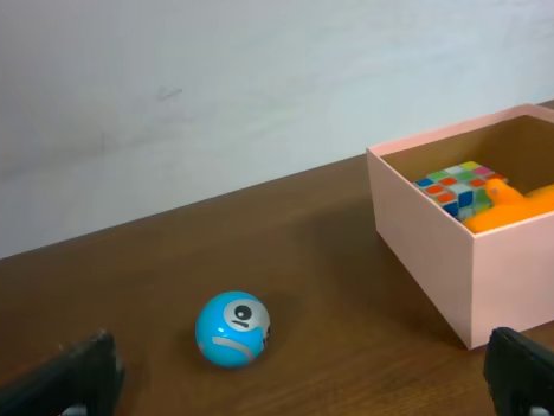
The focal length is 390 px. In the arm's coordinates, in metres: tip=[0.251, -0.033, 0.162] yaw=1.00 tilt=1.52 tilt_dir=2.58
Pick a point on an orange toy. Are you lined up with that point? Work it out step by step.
Orange toy: at (514, 208)
Going straight down, the gripper lands: below the image
Offset right in the image ≈ 0.151 m
Offset up in the image ≈ 0.207 m
Image right, in the arm's axes = (cos(yaw), sin(yaw)) = (cos(1.00), sin(1.00)) = (0.540, 0.841)
Image up, in the arm's axes = (-sin(yaw), cos(yaw)) = (-0.841, 0.540)
Move = offset right × image right + offset up × image up = 0.151 × (0.540, 0.841) + 0.207 × (-0.841, 0.540) = (-0.093, 0.239) m
Goal = tip + move = (0.251, -0.033) + (-0.093, 0.239) = (0.158, 0.206) m
Length of the move = √((-0.093)² + 0.239²) = 0.256 m
Lined up (within 0.02 m)? 0.256 ≥ 0.02, so no
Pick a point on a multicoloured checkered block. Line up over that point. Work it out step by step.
Multicoloured checkered block: at (451, 185)
Going straight down, the gripper lands: below the image
Offset right in the image ≈ 0.124 m
Offset up in the image ≈ 0.281 m
Image right, in the arm's axes = (cos(yaw), sin(yaw)) = (cos(1.00), sin(1.00)) = (0.540, 0.841)
Image up, in the arm's axes = (-sin(yaw), cos(yaw)) = (-0.841, 0.540)
Move = offset right × image right + offset up × image up = 0.124 × (0.540, 0.841) + 0.281 × (-0.841, 0.540) = (-0.169, 0.256) m
Goal = tip + move = (0.251, -0.033) + (-0.169, 0.256) = (0.082, 0.223) m
Length of the move = √((-0.169)² + 0.256²) = 0.307 m
Lined up already (within 0.02 m)? 0.307 ≥ 0.02, so no
